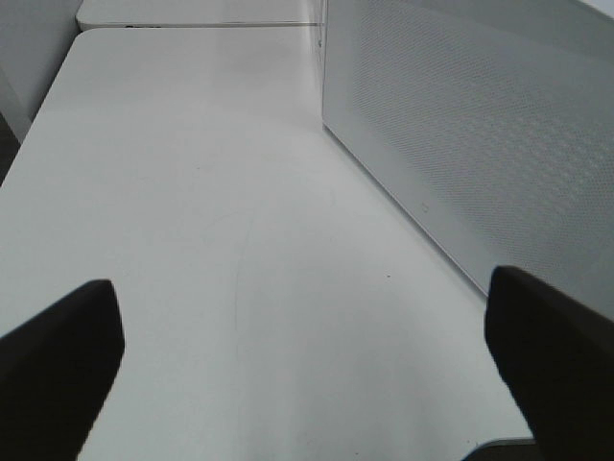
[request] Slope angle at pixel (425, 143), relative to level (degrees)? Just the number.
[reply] 88
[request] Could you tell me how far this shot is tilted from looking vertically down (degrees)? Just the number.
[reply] 38
